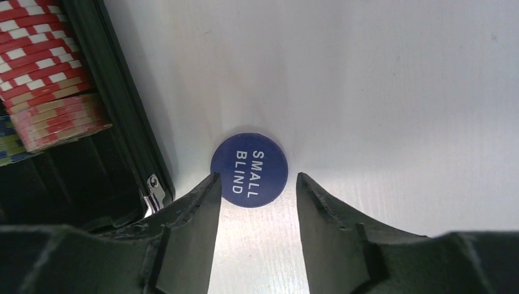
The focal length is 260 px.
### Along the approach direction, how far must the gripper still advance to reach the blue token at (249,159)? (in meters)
0.012 m

